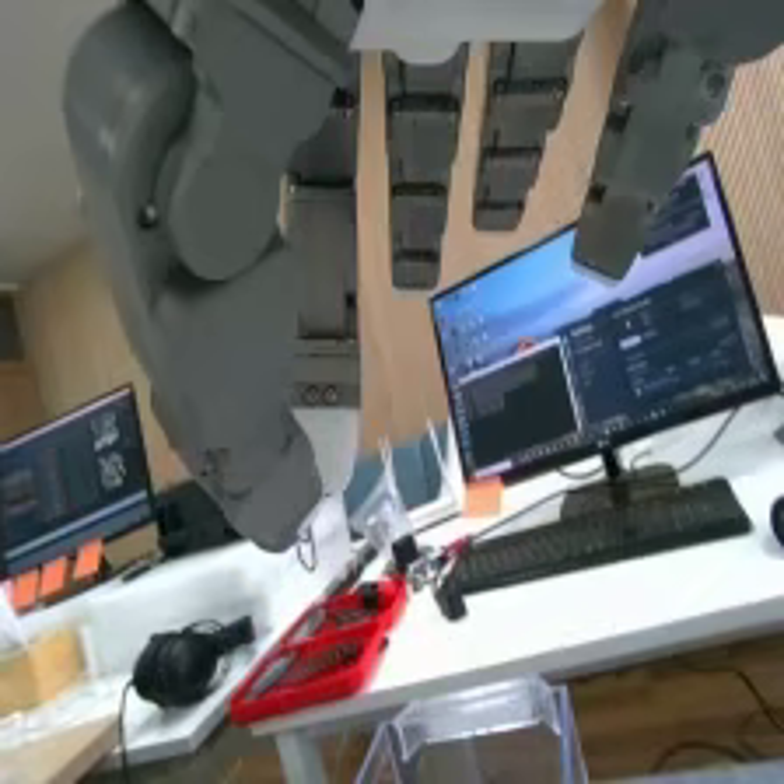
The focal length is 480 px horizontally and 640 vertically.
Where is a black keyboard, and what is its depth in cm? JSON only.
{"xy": [712, 509], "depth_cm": 65.5}
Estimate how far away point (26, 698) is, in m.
1.14
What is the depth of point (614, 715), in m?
1.60
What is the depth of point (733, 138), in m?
2.07
